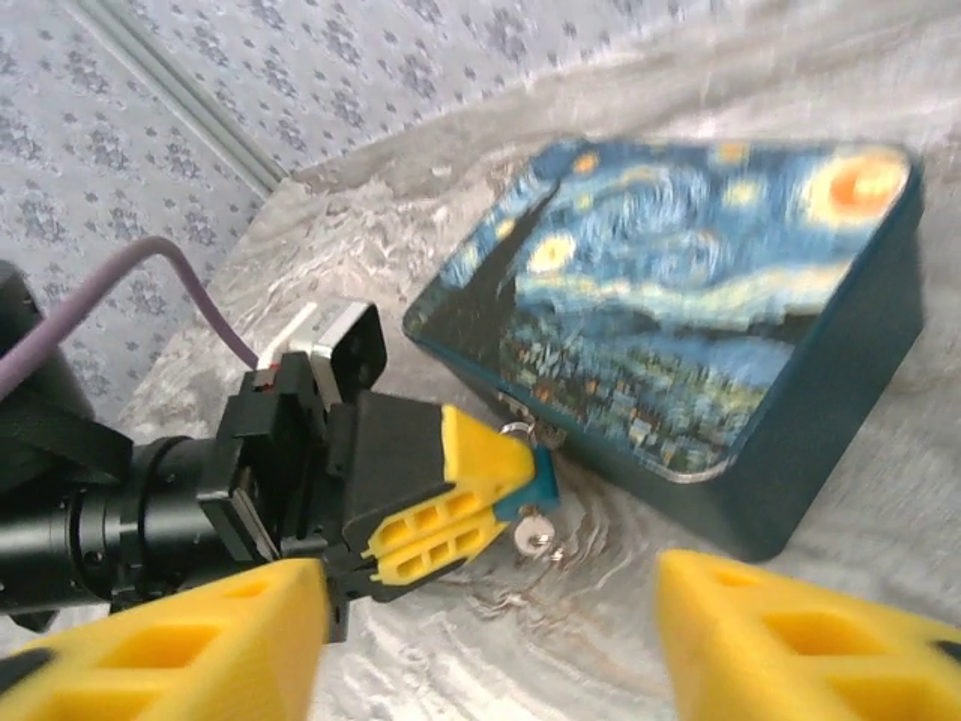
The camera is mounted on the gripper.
Question: Right or left: which way to slide the gripper toward the box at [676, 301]? Tell me briefly.
Answer: My answer: right.

Question: Would moving the gripper 220 mm in its pointing direction leave it still before the box? (Y/N)
Answer: N

Question: Up or down from the gripper's aim in the wrist cam: how far to the box? Tell me briefly.
Answer: Estimate: 7 mm up.

